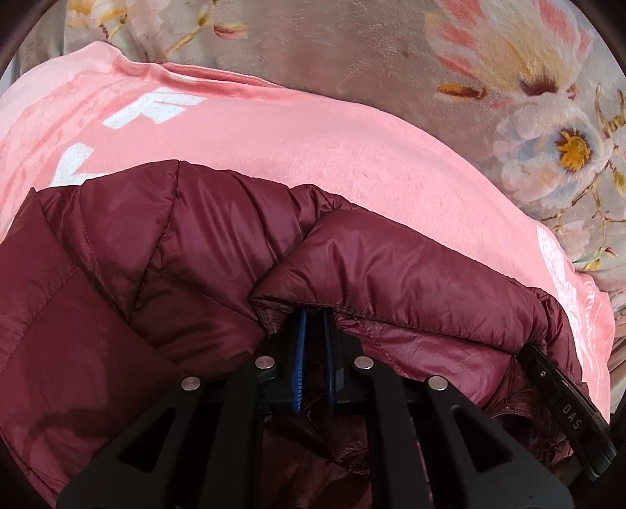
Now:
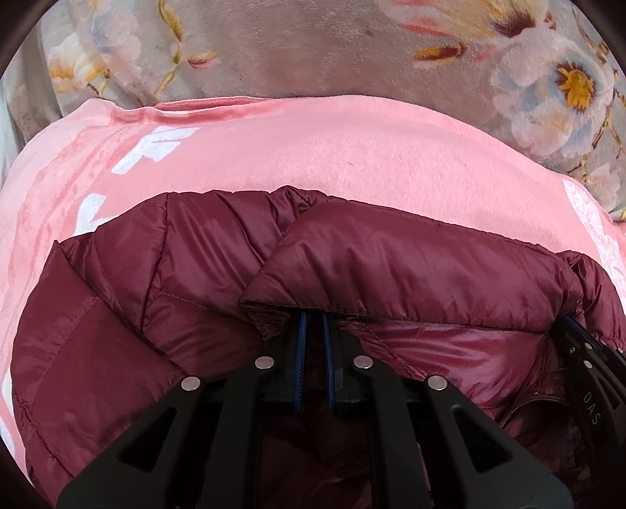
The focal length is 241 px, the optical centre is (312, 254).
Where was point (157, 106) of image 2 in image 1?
[165, 65]
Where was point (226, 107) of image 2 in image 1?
[237, 84]
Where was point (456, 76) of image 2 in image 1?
[468, 115]
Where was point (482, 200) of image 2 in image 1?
[471, 234]
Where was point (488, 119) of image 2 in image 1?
[483, 159]
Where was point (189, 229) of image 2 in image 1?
[202, 207]
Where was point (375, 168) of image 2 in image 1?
[386, 185]
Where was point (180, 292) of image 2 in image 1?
[186, 277]
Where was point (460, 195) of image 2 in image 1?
[454, 226]
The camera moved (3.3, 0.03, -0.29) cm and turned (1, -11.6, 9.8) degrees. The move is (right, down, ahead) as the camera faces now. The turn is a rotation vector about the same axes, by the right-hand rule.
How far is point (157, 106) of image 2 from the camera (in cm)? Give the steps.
Match in image 1: (165, 65)
Lens distortion: too large to triangulate
Estimated depth: about 24.8 cm
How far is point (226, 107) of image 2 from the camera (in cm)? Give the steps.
Match in image 1: (237, 84)
Lens distortion: too large to triangulate
Estimated depth: about 24.7 cm
